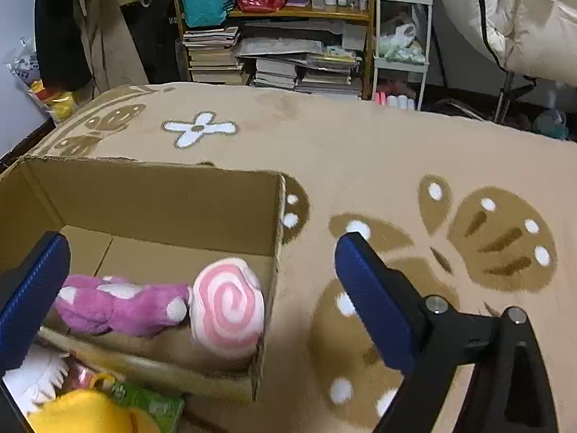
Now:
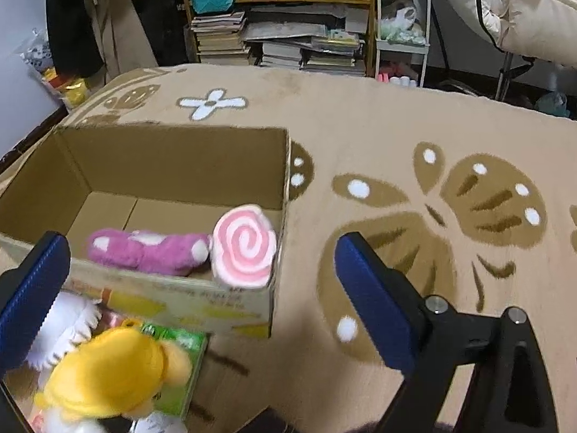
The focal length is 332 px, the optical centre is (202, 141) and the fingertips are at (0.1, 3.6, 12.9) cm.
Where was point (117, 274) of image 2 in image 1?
[82, 337]
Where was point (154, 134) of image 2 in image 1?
[131, 170]
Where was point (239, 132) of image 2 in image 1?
[227, 175]
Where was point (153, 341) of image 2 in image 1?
[122, 409]
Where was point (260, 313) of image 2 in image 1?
[242, 387]
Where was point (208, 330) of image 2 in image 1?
[186, 391]
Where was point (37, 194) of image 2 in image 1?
[3, 230]
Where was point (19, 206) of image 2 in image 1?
out of view
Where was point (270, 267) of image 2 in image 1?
[255, 335]
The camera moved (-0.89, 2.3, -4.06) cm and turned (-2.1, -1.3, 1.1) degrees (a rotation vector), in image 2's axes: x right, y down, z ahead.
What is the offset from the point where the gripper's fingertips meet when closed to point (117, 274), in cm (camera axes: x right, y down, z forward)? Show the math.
In image 1: (82, 337)
Lens distortion: too large to triangulate
Depth: about 19.7 cm
Right of the camera: about -5.5 cm
Down from the camera: about 8.6 cm
From the fingertips = (right, down, depth) - fingertips = (-5.5, 8.6, 19.7) - (0.1, 3.6, 12.9) = (-5.6, 5.0, 6.8) cm
If I closed now, would that point be between the fingertips? no
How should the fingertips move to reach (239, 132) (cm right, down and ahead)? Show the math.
In image 1: (227, 175)
Lens distortion: small
Corrected for the turn = (227, 175) rotated by (2.1, 1.3, -1.1) degrees = (235, 162)
Shift in y = 162 - 132 = 30 px
Pixels from centre = 162 - 141 = 21 px
Depth = (focal length * move down - pixels from centre * move ahead) / shift = (332 * 2.3 - 21 * (-4.06)) / 30 = (763.6 - (-85.26)) / 30 = 848.86 / 30 = 28.3 cm
Right of the camera = (x - centre x) * depth / focal length = (239 - 202) * 28.3 / 332 = 3.2 cm
Down from the camera = (y - centre y) * depth / focal length = (132 - 141) * 28.3 / 332 = -0.8 cm
From the fingertips = (right, down, depth) - fingertips = (3.2, -0.8, 28.3) - (0.1, 3.6, 12.9) = (3.1, -4.4, 15.4) cm
If I closed now, would that point be between the fingertips? no
